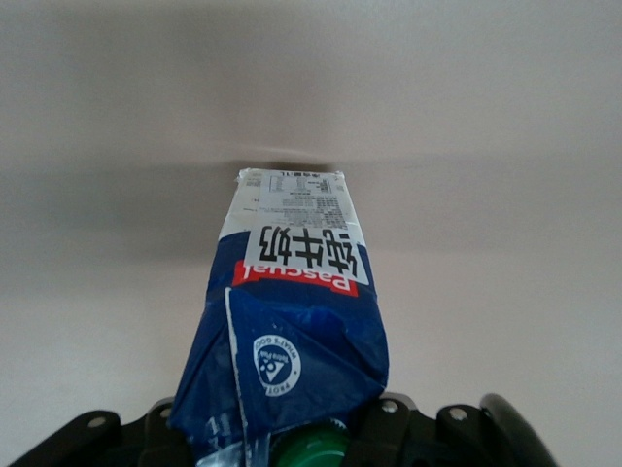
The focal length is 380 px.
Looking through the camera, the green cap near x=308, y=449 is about 0.113m away.
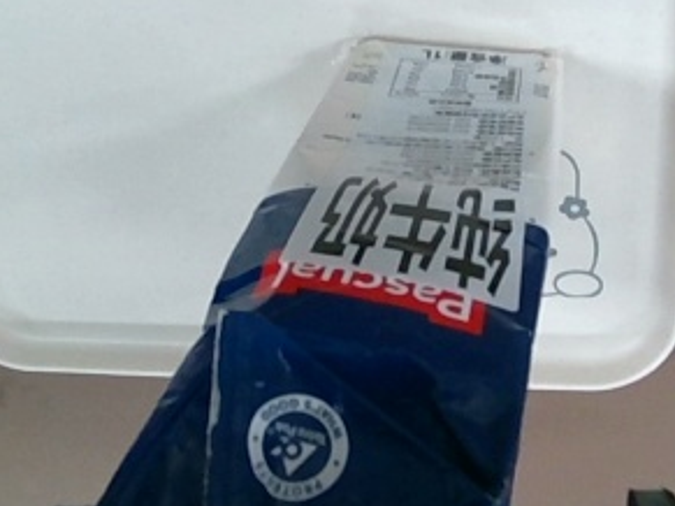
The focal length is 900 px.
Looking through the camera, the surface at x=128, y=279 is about 0.383m away.
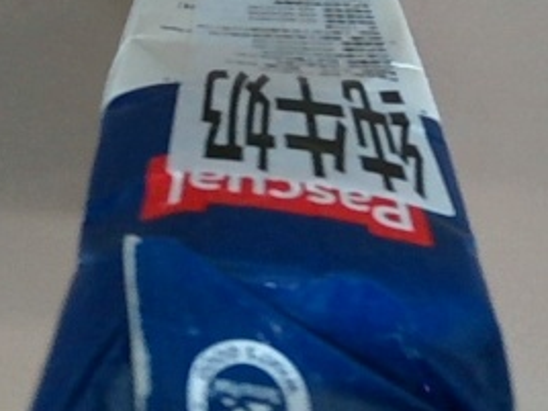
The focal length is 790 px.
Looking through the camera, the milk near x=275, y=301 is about 0.117m away.
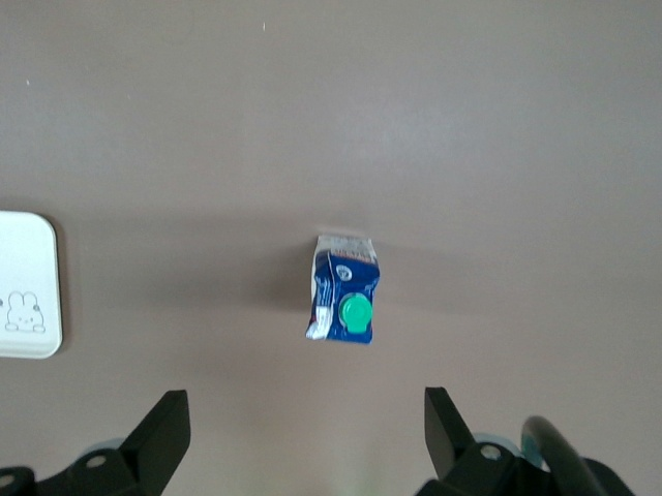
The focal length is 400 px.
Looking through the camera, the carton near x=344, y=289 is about 0.393m away.
